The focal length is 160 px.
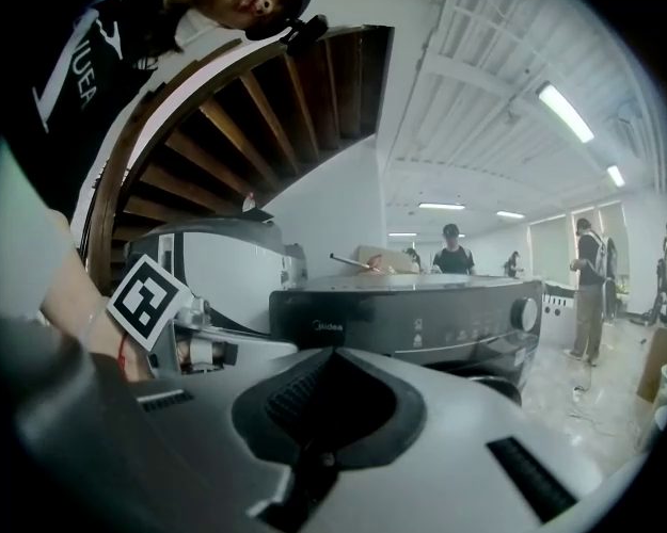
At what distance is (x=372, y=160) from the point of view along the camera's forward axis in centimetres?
169.1

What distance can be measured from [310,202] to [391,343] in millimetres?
1725

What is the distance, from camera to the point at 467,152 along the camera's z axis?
5.636 feet

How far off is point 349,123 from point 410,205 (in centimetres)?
285.0

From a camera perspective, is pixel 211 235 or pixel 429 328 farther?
pixel 211 235

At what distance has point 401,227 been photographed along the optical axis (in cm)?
452.9

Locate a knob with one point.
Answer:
(522, 312)

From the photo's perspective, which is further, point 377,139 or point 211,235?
point 377,139

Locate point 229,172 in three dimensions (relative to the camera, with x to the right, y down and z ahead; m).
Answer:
(-0.881, -0.802, 1.117)

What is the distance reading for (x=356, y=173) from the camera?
168.6cm

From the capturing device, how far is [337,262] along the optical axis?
1723 millimetres

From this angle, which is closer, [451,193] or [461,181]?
[461,181]

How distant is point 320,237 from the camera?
1712 millimetres

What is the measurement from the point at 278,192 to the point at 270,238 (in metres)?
1.363

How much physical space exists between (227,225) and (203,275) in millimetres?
170

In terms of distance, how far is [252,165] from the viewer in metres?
1.152

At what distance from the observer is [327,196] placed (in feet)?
5.546

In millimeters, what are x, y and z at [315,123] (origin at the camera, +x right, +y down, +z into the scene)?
(-176, -1341, 1203)
